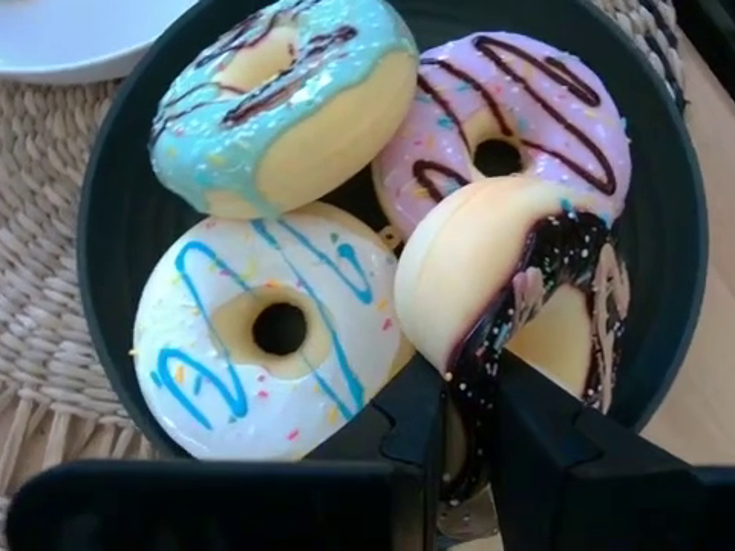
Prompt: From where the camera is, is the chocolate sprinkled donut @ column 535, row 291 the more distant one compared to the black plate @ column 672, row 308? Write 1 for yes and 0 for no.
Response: 0

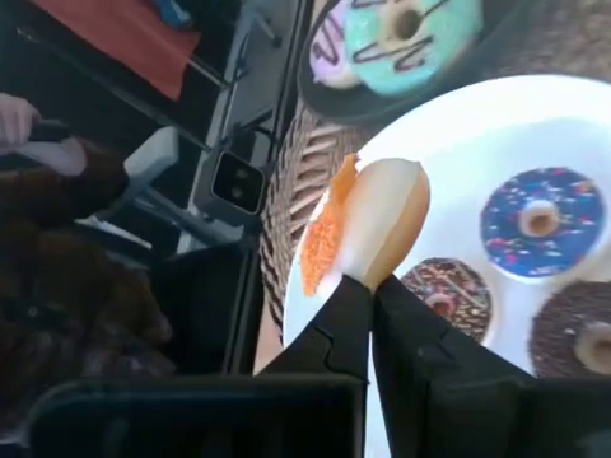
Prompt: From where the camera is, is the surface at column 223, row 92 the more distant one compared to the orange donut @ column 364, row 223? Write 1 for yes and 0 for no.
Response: 1

